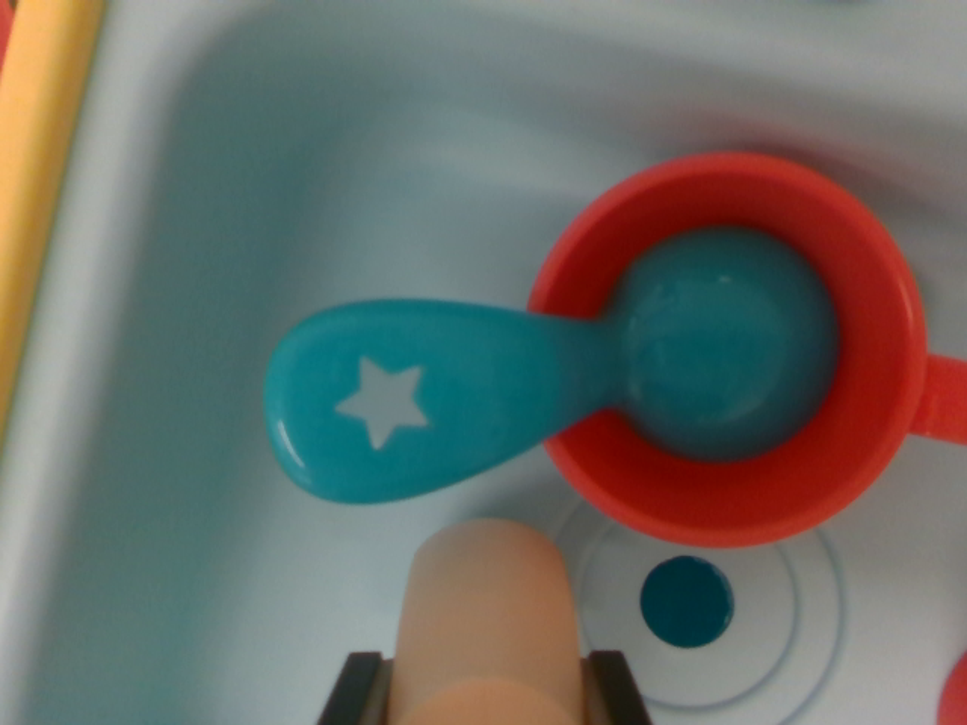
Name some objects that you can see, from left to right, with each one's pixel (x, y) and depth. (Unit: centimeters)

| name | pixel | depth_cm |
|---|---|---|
| toy sink | [236, 174] | 14.8 |
| teal spoon | [716, 345] | 15.2 |
| red cup | [887, 387] | 14.0 |

